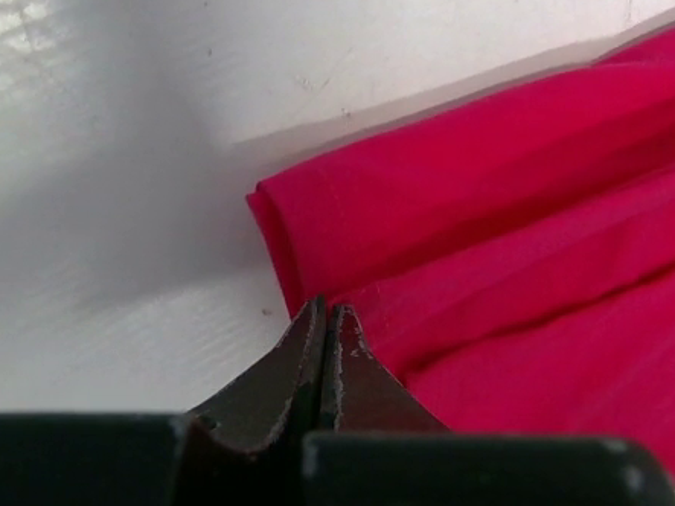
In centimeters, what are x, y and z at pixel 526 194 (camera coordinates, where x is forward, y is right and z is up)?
(19.9, 6.4, 2.0)

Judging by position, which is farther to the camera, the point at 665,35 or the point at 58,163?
the point at 665,35

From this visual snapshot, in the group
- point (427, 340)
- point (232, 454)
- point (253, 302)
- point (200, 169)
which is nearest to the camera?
point (232, 454)

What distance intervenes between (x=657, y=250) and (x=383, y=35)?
0.141 meters

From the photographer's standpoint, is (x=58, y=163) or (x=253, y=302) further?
(x=253, y=302)

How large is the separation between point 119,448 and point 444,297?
0.174m

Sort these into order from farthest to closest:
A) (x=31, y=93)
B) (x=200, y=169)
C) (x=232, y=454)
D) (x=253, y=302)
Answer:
(x=253, y=302), (x=200, y=169), (x=31, y=93), (x=232, y=454)

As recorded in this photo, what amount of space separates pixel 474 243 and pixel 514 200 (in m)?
0.020

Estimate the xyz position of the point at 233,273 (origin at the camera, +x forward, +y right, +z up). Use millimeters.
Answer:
(181, -31, -6)

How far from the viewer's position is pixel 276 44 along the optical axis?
0.160 meters

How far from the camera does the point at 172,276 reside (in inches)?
6.89

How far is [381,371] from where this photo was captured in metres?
0.099

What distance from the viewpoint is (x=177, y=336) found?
18.2cm

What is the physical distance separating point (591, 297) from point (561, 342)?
2.1 centimetres

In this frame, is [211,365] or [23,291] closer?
[23,291]

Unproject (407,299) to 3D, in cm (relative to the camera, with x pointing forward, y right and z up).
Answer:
(19.5, 2.3, -1.5)

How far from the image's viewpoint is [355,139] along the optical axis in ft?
0.584

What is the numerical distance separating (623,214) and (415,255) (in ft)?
0.275

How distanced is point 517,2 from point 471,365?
12.2cm

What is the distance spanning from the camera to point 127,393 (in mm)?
184

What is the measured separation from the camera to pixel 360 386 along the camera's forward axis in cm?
9.2

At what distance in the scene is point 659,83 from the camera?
19.9 cm

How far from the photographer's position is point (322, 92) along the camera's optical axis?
169 mm
